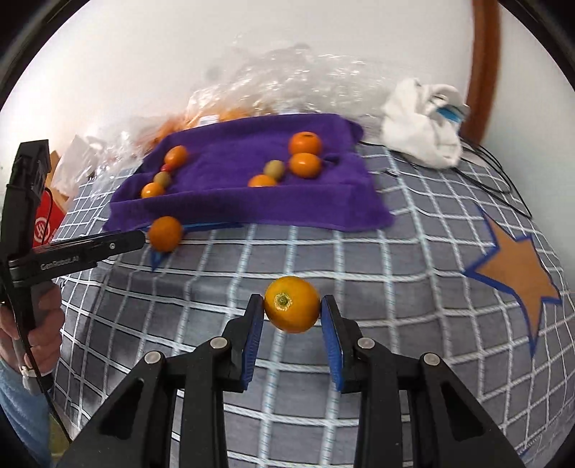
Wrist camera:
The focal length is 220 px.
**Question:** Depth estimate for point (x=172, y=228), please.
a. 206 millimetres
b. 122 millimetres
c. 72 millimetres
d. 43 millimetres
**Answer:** a

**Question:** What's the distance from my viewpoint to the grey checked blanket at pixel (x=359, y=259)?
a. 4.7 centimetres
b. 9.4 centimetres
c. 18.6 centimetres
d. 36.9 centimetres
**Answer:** c

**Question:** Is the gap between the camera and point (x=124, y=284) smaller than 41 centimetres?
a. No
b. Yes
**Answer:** b

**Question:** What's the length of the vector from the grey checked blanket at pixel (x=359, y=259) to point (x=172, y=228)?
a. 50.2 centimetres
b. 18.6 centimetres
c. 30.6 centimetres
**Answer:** b

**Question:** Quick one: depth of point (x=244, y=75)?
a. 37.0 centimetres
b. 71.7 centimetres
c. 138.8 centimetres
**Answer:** a

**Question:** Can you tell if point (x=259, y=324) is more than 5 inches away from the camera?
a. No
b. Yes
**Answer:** a

